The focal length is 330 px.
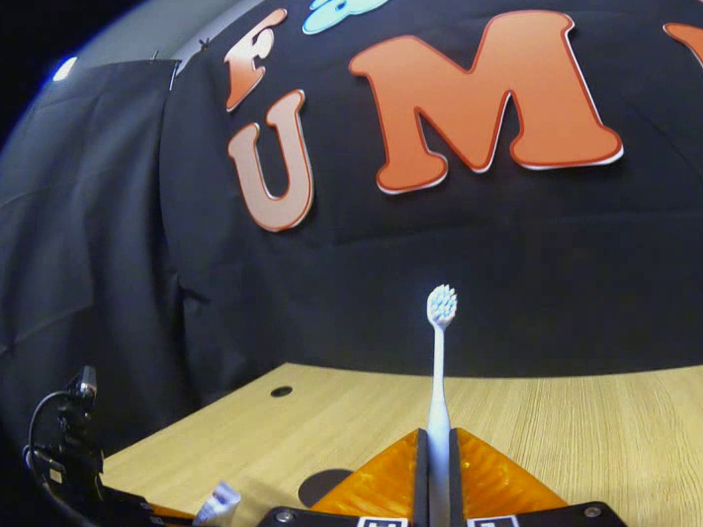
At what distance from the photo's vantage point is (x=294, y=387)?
2.275ft

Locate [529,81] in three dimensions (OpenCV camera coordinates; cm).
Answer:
(21.0, -28.8, 31.0)

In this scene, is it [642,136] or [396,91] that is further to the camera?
[396,91]

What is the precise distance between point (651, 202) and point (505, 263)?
239mm

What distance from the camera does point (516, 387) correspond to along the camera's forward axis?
44.8cm

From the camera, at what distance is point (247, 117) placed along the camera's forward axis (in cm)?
68.5

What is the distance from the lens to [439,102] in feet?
1.316

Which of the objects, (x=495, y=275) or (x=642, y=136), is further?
(x=495, y=275)

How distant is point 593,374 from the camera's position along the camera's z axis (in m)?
0.382

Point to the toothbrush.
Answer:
(440, 367)

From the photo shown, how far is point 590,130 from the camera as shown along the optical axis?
0.931 feet

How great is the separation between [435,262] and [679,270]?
38.1cm

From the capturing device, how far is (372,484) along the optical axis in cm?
8.4

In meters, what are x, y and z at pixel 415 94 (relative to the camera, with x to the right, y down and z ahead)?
(0.078, -0.297, 0.419)

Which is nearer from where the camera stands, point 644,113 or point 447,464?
point 447,464

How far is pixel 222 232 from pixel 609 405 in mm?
955

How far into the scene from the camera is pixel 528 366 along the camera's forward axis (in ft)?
1.476

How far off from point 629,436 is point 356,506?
1.307 feet
